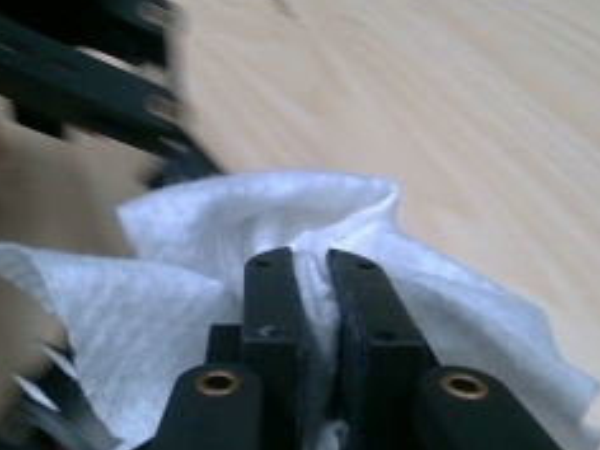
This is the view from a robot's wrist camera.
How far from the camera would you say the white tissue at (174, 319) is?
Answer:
8.8 cm.
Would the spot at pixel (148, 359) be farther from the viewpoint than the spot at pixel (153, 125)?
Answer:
No.
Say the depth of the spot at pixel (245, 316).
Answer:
7.6 cm.
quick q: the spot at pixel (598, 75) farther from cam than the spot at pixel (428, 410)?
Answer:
Yes.
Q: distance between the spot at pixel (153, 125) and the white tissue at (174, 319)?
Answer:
5.4 cm.
